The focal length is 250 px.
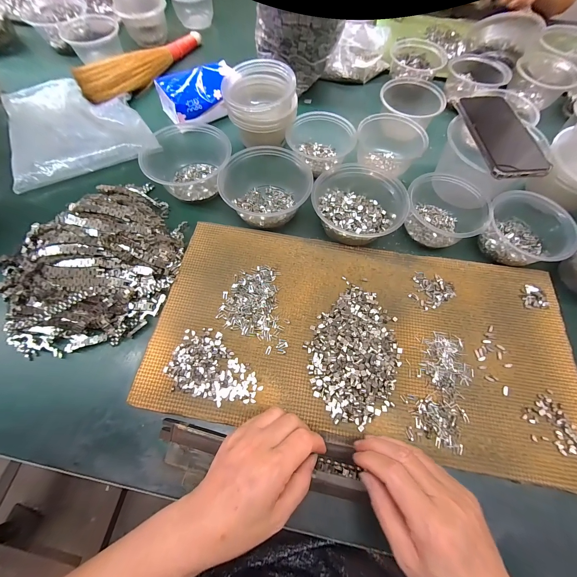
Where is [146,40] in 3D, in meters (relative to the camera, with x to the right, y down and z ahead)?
(-0.330, -0.579, 0.588)

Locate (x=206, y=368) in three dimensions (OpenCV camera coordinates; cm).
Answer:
(-9.7, 9.5, 29.8)

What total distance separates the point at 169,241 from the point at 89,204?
105mm

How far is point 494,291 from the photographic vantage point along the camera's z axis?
0.355 metres

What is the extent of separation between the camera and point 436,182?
443mm

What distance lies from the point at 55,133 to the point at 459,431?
75.3cm

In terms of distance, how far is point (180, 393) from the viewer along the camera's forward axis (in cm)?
28.9

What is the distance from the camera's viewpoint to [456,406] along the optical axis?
0.290 meters

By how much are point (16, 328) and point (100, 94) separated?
1.450 ft

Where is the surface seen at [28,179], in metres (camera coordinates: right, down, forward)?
(-0.421, -0.177, 0.407)

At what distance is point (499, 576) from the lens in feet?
0.600

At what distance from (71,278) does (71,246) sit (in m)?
0.038

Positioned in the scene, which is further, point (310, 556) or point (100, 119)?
point (100, 119)

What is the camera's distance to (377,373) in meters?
0.294

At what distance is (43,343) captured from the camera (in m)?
0.311

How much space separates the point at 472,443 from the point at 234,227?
1.341ft

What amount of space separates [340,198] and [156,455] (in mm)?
404

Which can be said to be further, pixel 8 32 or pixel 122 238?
pixel 8 32

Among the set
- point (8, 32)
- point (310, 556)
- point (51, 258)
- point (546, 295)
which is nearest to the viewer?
point (310, 556)

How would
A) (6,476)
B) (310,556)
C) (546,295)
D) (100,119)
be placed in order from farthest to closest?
(6,476)
(100,119)
(546,295)
(310,556)

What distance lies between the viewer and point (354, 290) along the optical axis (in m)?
0.351

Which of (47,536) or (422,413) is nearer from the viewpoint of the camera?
(422,413)

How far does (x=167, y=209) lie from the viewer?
16.15 inches
